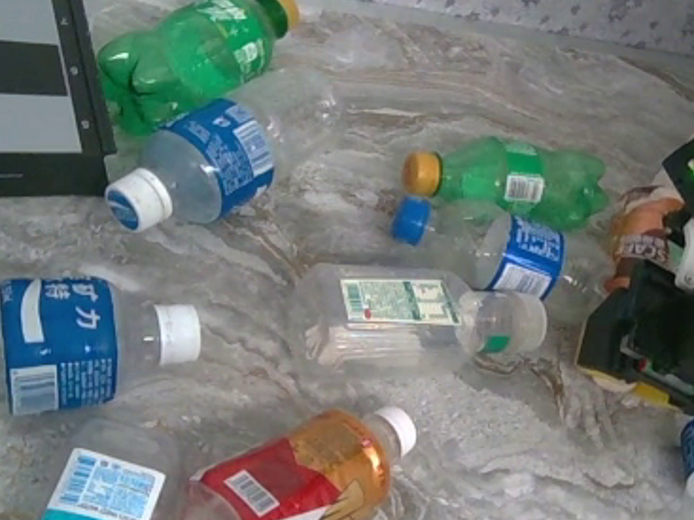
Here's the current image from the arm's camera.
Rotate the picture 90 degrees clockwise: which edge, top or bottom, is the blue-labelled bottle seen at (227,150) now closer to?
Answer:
Top
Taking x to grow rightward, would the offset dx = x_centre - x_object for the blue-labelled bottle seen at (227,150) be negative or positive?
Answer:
Positive
